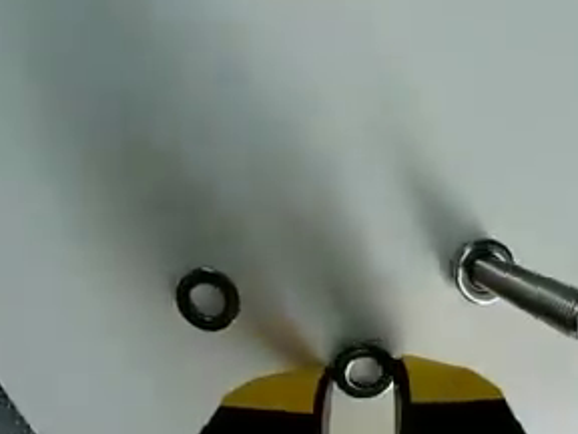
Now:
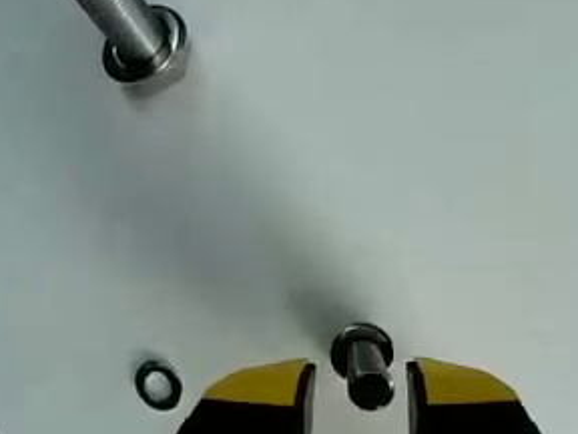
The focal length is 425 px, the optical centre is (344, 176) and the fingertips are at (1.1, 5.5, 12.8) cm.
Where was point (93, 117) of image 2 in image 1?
out of view
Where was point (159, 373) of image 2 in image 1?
[210, 284]
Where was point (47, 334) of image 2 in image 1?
[56, 229]
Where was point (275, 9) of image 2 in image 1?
out of view
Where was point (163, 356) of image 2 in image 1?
[215, 265]
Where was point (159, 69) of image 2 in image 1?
out of view
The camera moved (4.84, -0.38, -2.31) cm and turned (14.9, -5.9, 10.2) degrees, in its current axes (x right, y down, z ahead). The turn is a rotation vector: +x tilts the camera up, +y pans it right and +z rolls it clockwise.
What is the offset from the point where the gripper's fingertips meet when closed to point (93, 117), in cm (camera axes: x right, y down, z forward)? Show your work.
Same point in image 1: out of view, so can't triangulate
Depth ≈ 15.8 cm
Right of the camera ≈ -10.8 cm
Down from the camera ≈ -2.5 cm
From the fingertips = (right, down, depth) − fingertips = (-10.8, -2.5, 15.8) − (1.1, 5.5, 12.8) = (-11.9, -8.0, 3.0) cm
If I closed now, would that point be between the fingertips? no
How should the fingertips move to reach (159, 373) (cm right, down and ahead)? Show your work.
Same point in image 1: (210, 284)
Lens distortion: too large to triangulate
Depth ≈ 13.2 cm
Right of the camera ≈ -6.7 cm
Down from the camera ≈ 7.1 cm
From the fingertips = (right, down, depth) − fingertips = (-6.7, 7.1, 13.2) − (1.1, 5.5, 12.8) = (-7.8, 1.6, 0.4) cm
If I closed now, would that point be between the fingertips? no
